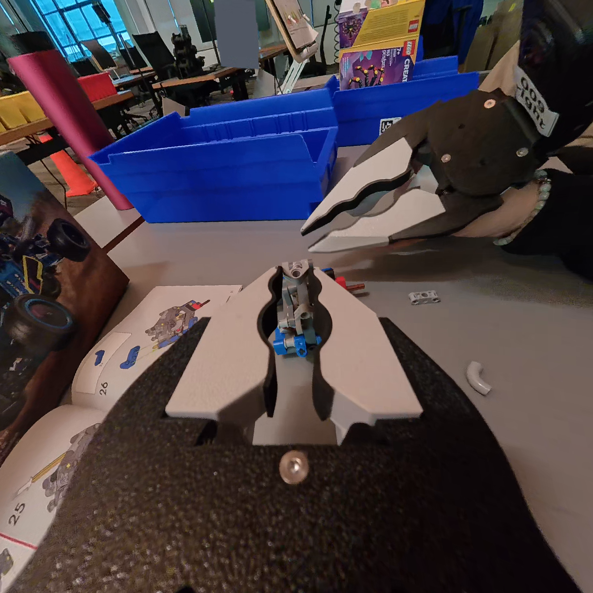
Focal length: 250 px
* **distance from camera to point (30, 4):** 425 cm
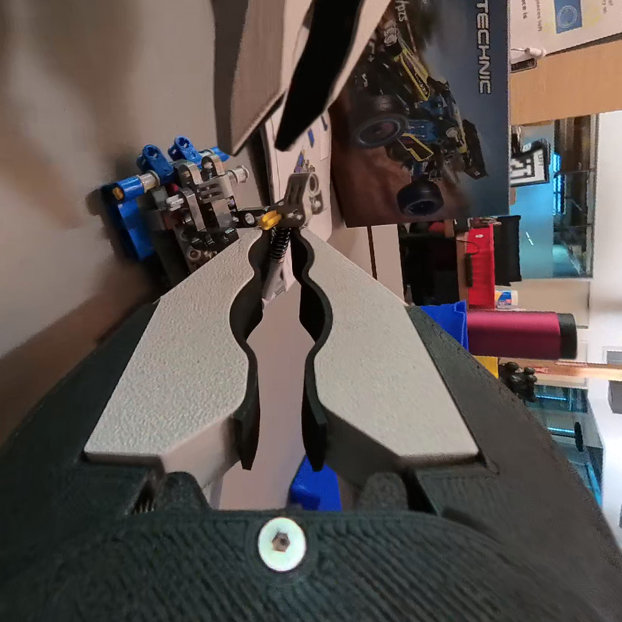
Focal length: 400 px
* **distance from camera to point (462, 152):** 31 cm
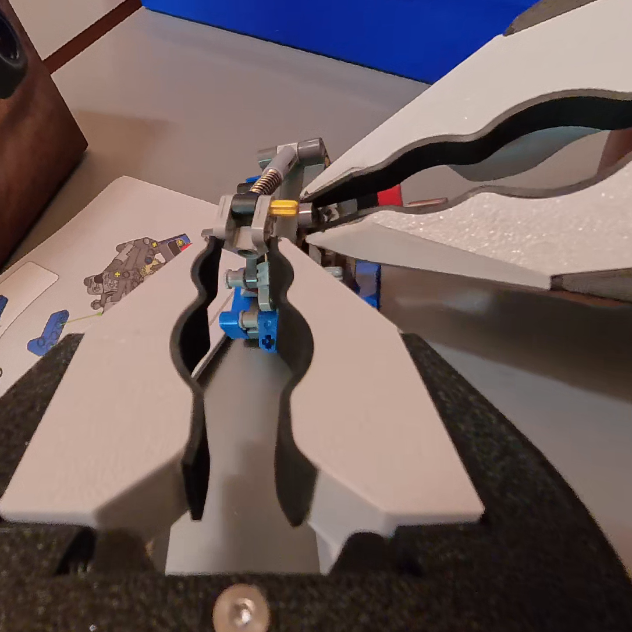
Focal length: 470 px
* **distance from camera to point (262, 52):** 29 cm
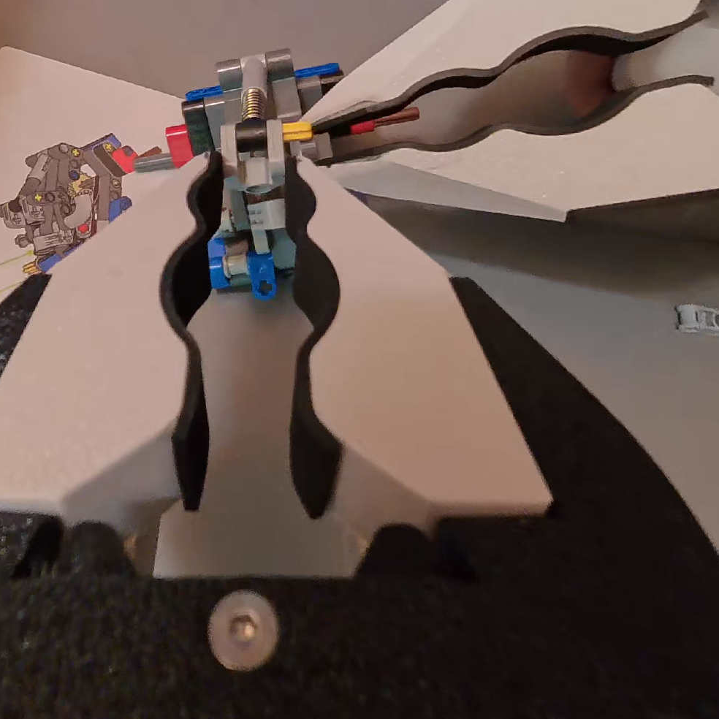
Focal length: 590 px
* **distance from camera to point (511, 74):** 24 cm
